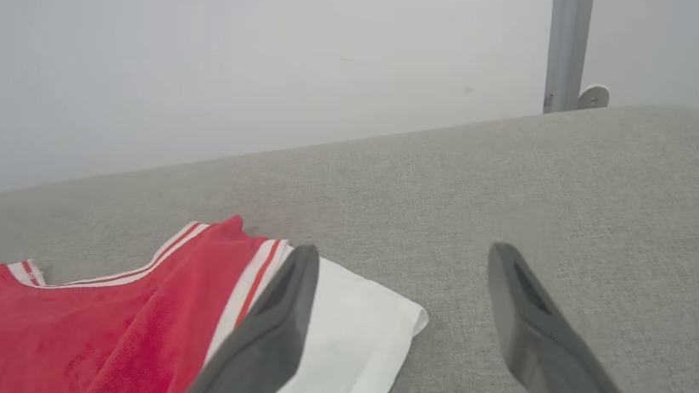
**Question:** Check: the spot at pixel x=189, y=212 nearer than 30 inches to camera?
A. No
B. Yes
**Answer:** B

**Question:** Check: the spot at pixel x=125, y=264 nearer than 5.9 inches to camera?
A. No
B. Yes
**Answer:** A

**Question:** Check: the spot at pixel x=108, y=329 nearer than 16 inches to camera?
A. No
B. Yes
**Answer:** B

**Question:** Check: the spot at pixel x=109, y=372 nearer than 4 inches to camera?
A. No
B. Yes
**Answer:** A

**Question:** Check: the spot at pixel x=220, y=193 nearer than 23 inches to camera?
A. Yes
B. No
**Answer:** A

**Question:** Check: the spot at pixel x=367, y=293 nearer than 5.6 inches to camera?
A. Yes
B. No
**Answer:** B

